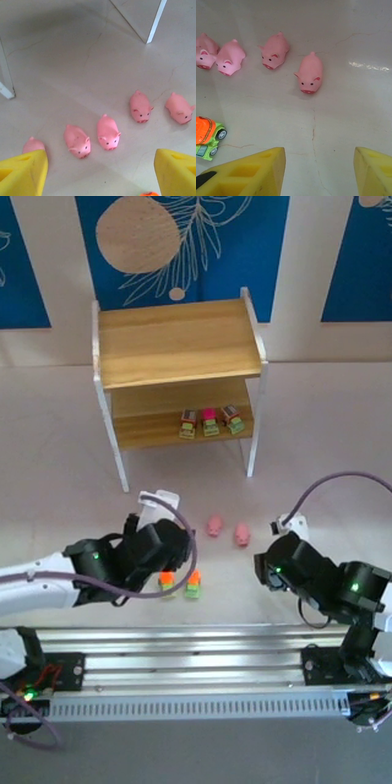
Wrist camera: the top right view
[request] Which gripper-frame move puts the fingers right at the end pig located at (310,72)?
[reply] 11 millimeters to the left, 14 millimeters up and 112 millimeters forward in the hand's frame.
[request] How far must you still advance to be level with the orange drum located at (204,136)?
[reply] 70 millimeters in the pointing direction.
[request] Left/right offset of the orange drum located at (204,136) with respect to the end effector?
[reply] About 129 millimeters to the left, I think.
